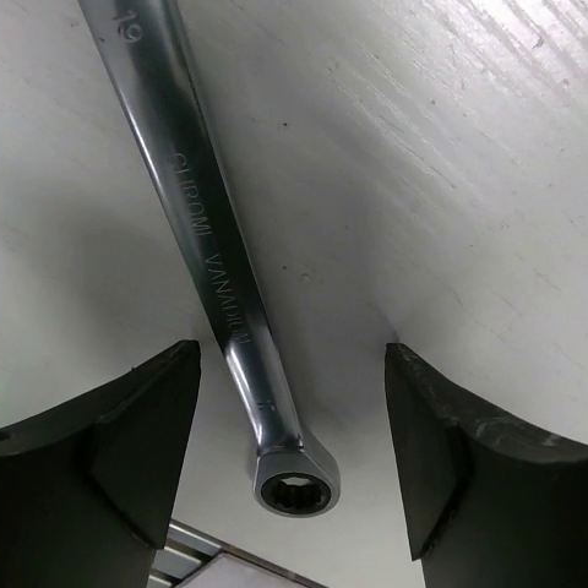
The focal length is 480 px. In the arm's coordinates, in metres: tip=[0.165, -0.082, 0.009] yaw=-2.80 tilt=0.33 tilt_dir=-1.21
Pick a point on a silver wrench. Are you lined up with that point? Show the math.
Silver wrench: pixel (140, 39)
Spot straight below the gripper: (289, 350)
Gap right in the image ≈ -0.029 m
Gap up in the image ≈ 0.087 m
Image right, in the arm's axes = (cos(yaw), sin(yaw)) = (cos(-2.80), sin(-2.80)) = (-0.942, -0.335)
Image up, in the arm's axes = (-sin(yaw), cos(yaw)) = (0.335, -0.942)
Move = gap right * image right + gap up * image up = -0.029 * (-0.942, -0.335) + 0.087 * (0.335, -0.942) = (0.056, -0.072) m
New position = tip + move = (0.165, -0.082) + (0.056, -0.072) = (0.221, -0.154) m
Length of the move = sqrt(0.056^2 + (-0.072)^2) = 0.091 m
Lined up (within 0.02 m)? 0.091 >= 0.02, so no
